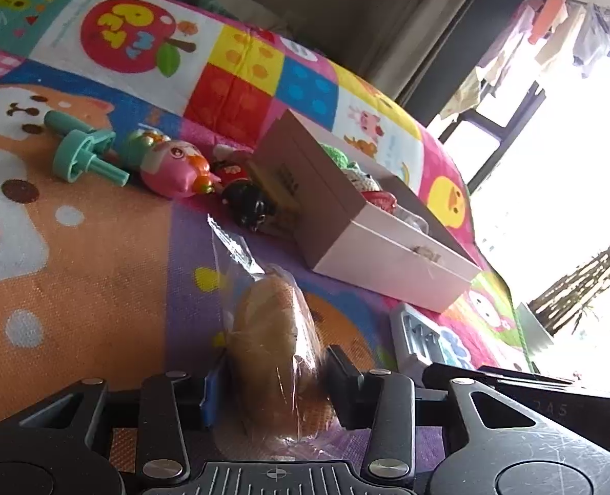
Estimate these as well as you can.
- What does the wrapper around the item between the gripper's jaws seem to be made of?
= Clear, thin plastic.
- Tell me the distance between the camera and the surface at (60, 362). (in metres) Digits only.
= 0.114
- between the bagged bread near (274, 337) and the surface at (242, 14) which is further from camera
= surface at (242, 14)
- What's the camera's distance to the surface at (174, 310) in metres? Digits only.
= 0.174
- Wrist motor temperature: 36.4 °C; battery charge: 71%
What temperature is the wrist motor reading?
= The wrist motor is reading 36.4 °C.
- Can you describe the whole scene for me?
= A black gripper is holding or closing around a brown item in clear wrapping, above a colourful mat printed with cartoon animals and fruit. Behind it are some small toys and an open pale box with things inside. Bright light comes in on the right, where clothes are hanging near the top.
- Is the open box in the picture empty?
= No, there are things in it.
